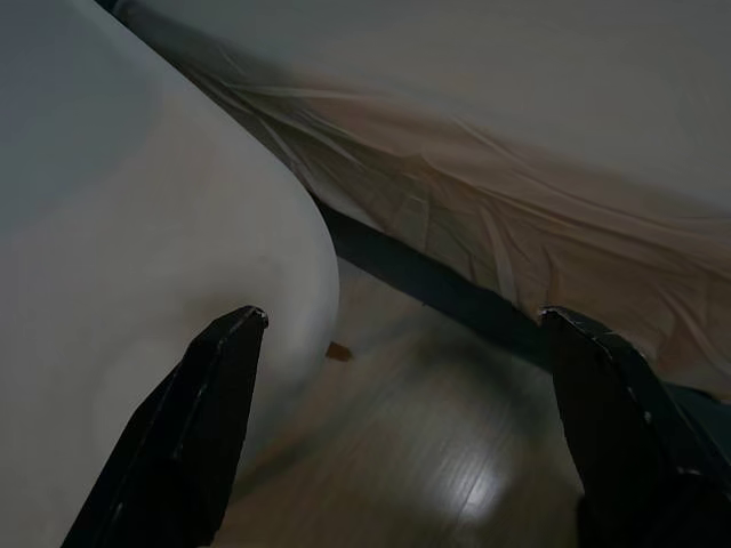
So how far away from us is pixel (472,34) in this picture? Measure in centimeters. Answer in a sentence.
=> The picture puts pixel (472,34) at a depth of 42.4 cm.
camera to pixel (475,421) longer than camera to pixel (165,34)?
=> yes
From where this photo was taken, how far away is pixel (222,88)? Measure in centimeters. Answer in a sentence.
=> As far as I can tell, pixel (222,88) is 51.8 cm from the camera.
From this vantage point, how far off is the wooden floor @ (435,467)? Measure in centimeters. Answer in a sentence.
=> The wooden floor @ (435,467) lies at roughly 73.2 cm from the camera.
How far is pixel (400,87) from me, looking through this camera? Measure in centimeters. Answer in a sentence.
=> Relative to the camera, pixel (400,87) sits at a depth of 41.5 cm.
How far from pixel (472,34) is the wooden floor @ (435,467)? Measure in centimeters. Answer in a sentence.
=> The wooden floor @ (435,467) and pixel (472,34) are 61.0 cm apart.
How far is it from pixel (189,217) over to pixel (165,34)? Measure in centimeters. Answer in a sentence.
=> The direct distance between pixel (189,217) and pixel (165,34) works out to 27.0 cm.
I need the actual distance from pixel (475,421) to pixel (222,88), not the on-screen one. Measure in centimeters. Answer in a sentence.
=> Pixel (475,421) and pixel (222,88) sit about 61.0 cm from each other.
